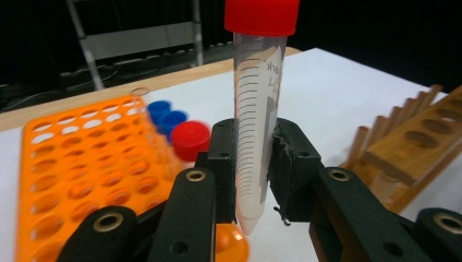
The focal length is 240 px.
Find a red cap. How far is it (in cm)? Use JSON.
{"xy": [255, 18], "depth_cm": 6.1}
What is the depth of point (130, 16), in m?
1.70
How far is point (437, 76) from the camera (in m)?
0.81
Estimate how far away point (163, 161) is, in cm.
20.3
